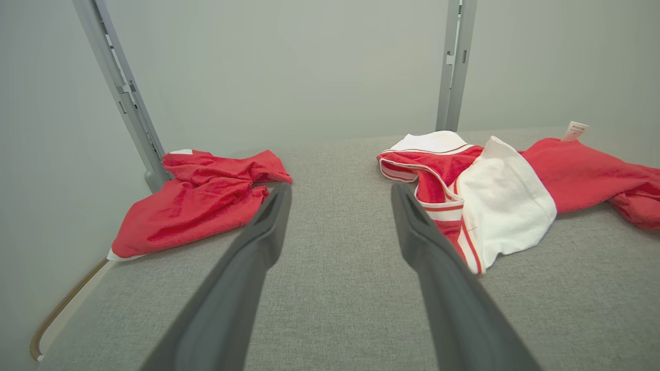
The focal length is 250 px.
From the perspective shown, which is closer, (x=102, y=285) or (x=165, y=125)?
(x=102, y=285)

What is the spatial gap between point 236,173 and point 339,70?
0.527 metres

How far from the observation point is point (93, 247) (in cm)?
57.5

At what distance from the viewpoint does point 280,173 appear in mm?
397

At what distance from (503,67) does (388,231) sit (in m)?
0.749

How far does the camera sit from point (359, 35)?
707mm

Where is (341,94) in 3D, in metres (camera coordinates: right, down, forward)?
(0.037, -0.261, 0.788)

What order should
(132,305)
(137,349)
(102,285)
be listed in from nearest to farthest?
(137,349), (132,305), (102,285)

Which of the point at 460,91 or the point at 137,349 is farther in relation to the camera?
the point at 460,91

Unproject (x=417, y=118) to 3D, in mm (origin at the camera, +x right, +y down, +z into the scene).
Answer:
(285, -194, 819)

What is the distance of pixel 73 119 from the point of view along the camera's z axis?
0.550 metres

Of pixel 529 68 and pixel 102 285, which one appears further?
pixel 529 68

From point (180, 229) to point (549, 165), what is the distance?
17.51 inches

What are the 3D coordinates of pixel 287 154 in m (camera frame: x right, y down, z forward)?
(-0.082, -0.045, 0.492)

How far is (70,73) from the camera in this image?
1.788ft

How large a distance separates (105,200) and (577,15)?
1.363 m

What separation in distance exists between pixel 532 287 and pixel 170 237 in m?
0.376

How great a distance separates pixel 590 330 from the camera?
0.615 feet

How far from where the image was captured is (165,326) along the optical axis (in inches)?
8.83

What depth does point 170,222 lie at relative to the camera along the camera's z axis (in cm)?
29.8

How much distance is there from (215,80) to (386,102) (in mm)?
541

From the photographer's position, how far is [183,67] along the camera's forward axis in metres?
0.756

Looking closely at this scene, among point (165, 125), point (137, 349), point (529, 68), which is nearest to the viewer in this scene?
point (137, 349)
